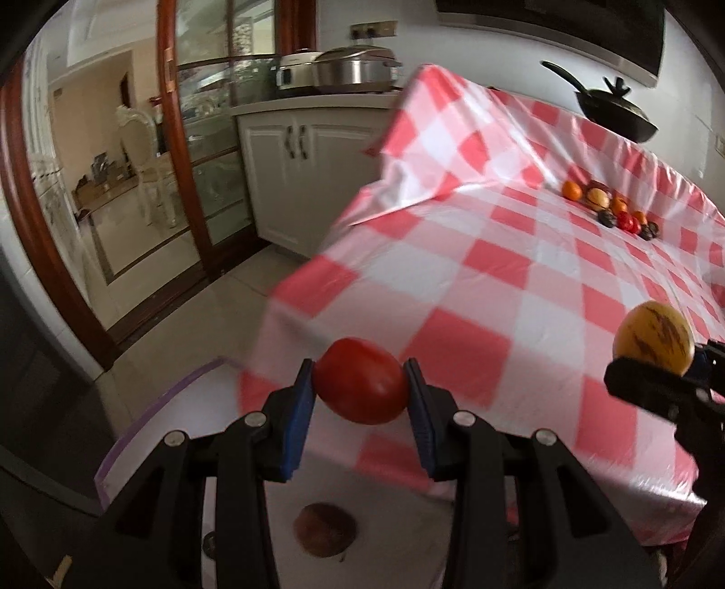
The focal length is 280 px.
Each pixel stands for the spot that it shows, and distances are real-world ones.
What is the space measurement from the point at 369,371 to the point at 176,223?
2.31 meters

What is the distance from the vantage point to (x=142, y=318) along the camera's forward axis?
1.06 m

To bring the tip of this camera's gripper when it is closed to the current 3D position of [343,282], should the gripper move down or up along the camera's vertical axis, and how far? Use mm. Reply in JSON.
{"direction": "up", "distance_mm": 46}

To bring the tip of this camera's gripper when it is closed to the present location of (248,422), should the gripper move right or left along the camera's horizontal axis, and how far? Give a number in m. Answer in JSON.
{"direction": "left", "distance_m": 0.034}

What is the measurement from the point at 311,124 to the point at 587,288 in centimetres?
89.3

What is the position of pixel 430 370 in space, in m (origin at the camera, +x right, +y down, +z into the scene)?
(0.037, 0.039, 0.142)

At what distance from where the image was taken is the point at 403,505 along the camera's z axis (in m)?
0.25

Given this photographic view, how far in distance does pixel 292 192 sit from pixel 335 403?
1.07 meters

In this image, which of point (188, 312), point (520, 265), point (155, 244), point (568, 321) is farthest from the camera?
point (155, 244)

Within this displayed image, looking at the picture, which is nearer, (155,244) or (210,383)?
(210,383)

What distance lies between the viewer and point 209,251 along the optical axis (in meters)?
1.28

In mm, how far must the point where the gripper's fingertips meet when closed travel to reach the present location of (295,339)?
55

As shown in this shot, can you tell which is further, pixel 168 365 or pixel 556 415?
pixel 168 365

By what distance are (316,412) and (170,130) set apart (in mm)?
1294

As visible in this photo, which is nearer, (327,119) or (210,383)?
(210,383)

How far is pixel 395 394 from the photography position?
0.328 feet

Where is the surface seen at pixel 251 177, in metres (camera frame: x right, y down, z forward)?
(-0.512, -0.561, 1.137)

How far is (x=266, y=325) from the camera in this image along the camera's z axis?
175mm

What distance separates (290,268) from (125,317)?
94.7cm

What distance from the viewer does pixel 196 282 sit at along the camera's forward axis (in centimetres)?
125.7

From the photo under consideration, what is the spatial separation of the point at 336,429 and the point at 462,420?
0.10 m

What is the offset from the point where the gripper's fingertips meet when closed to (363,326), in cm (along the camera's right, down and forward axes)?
(0.1, -1.8, 3.5)

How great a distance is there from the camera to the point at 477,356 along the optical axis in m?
0.15

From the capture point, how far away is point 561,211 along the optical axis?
335 millimetres

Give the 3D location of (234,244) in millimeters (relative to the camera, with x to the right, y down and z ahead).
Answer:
(-684, -286, 1369)

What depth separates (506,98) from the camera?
41.9cm

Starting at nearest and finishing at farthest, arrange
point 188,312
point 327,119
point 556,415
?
point 556,415
point 327,119
point 188,312
